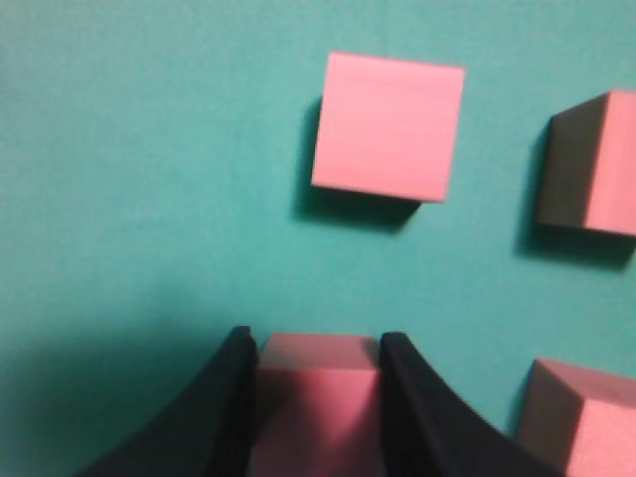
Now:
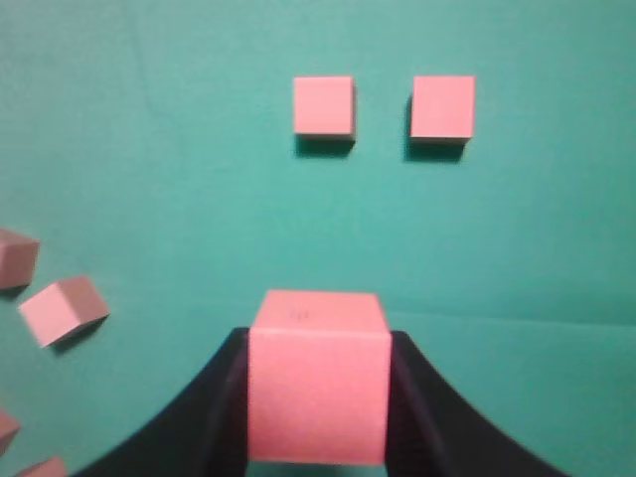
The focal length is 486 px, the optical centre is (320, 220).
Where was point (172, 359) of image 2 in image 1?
out of view
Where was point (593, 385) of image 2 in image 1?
out of view
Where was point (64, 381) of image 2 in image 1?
out of view
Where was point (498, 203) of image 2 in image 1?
out of view
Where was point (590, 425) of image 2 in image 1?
out of view
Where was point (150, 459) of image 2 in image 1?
on the gripper
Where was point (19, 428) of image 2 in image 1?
out of view
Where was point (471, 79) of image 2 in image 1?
out of view
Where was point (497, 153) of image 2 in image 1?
out of view
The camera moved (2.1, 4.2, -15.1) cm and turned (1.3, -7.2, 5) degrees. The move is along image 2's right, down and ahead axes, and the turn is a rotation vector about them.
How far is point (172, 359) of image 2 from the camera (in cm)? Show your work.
Same point in image 1: out of view, so can't triangulate
Depth ≈ 31.1 cm
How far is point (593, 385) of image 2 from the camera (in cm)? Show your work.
Same point in image 1: out of view, so can't triangulate
Depth ≈ 27.0 cm
